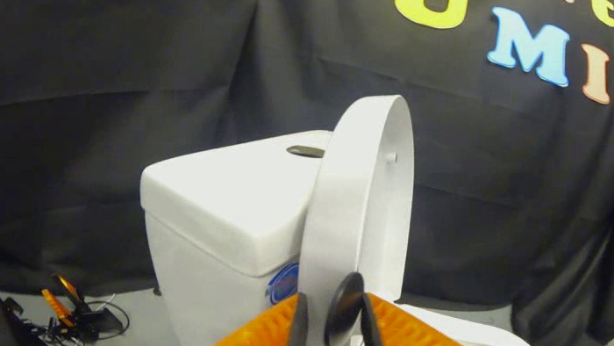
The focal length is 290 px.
Taking depth into account, what's the distance between the spot at (508, 8) and the spot at (302, 59)? Reply in plain English. 87.9 cm
In terms of depth, which comes first from the camera: the spot at (508, 8) or the spot at (523, 284)? Reply in plain English. The spot at (508, 8) is nearer the lens.
What is the direct line distance between the spot at (328, 18) and the spot at (146, 255)? Reply in plain English. 114.8 cm or so.
What's the z-distance of the spot at (193, 80) from the camera? Reply in plain English. Somewhere near 84.7 cm.
What distance separates the spot at (302, 59) from the camera? Reply in plain English. Estimated at 95.6 cm.
Estimate how far the spot at (193, 80) lies from the spot at (260, 43) in the physical scene. Reply in plain English. Looks like 28.3 cm.
